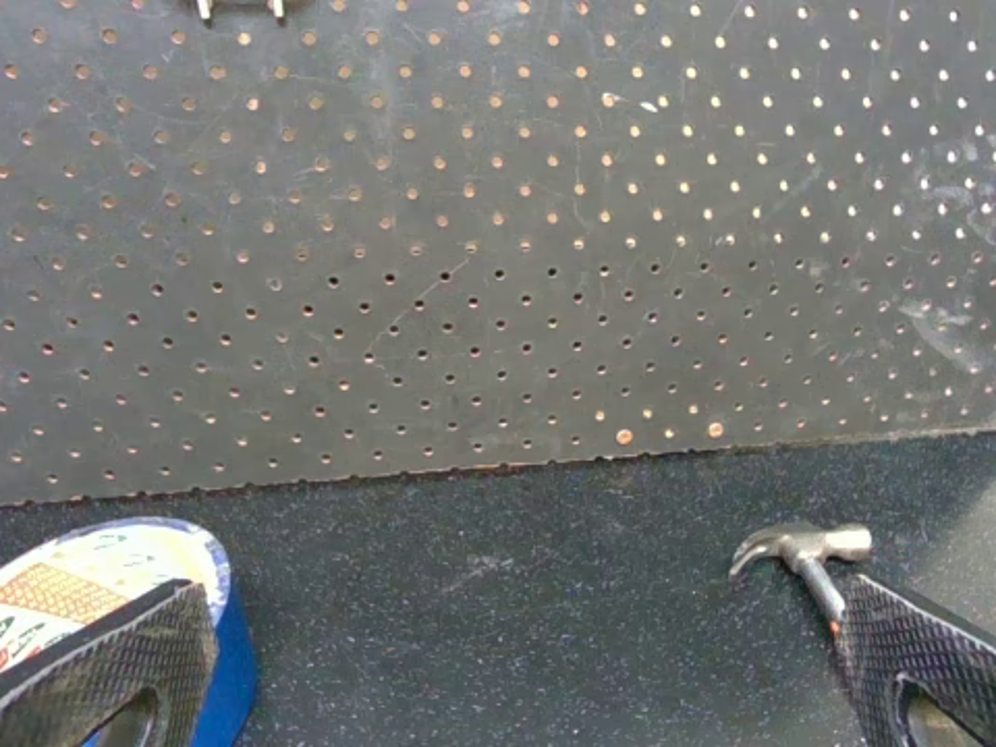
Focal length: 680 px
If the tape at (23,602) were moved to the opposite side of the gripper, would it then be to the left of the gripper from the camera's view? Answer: no
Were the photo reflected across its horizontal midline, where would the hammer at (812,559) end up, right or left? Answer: right
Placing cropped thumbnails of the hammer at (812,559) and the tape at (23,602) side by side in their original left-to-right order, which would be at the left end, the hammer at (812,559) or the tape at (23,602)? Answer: the tape
